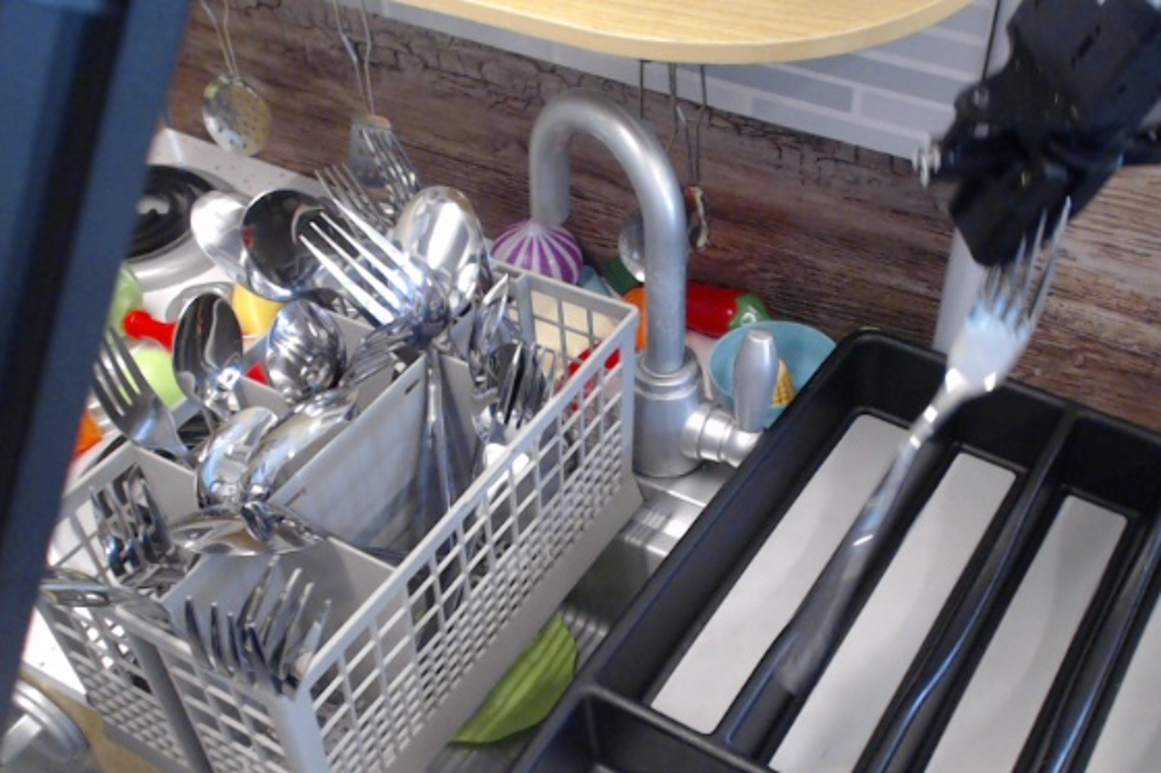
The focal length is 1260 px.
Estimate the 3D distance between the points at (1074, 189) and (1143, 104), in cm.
3.6
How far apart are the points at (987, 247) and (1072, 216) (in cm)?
3.0
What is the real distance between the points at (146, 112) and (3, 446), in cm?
3.8
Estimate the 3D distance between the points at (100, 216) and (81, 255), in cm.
0.4
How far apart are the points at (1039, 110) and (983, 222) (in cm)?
5.4
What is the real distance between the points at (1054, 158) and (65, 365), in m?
0.334
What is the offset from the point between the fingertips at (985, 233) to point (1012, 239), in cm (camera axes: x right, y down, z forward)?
0.9, 0.3, -0.3
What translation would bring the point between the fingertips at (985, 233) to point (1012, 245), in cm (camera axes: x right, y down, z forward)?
0.9, 0.5, -0.3
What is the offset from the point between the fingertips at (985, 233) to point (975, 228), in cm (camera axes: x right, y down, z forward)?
-0.6, 0.1, -1.1
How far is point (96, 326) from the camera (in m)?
0.132
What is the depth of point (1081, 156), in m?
0.406
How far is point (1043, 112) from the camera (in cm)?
37.9
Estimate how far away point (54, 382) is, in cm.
13.2
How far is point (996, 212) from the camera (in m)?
0.410
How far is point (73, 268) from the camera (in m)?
0.127
